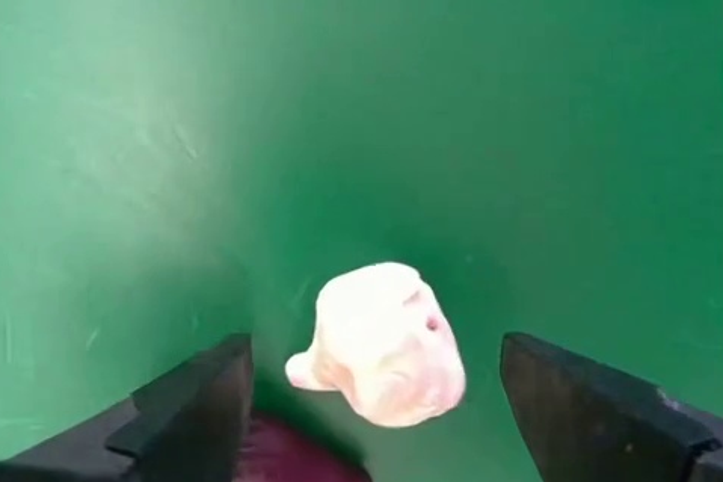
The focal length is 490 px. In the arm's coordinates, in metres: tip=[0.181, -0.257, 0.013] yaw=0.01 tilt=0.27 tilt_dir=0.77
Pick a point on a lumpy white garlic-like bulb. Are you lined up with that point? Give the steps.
Lumpy white garlic-like bulb: pixel (382, 343)
Spot straight below the gripper: (376, 362)
Offset right in the image ≈ -0.001 m
Offset up in the image ≈ 0.007 m
Image right, in the arm's axes = (cos(yaw), sin(yaw)) = (cos(0.01), sin(0.01)) = (1.000, 0.010)
Image up, in the arm's axes = (-sin(yaw), cos(yaw)) = (-0.010, 1.000)
Move = offset right * image right + offset up * image up = -0.001 * (1.000, 0.010) + 0.007 * (-0.010, 1.000) = (-0.001, 0.007) m
Goal = tip + move = (0.181, -0.257) + (-0.001, 0.007) = (0.180, -0.250) m
Length of the move = sqrt((-0.001)^2 + 0.007^2) = 0.007 m
Lined up (within 0.02 m)? 0.007 < 0.02, so yes
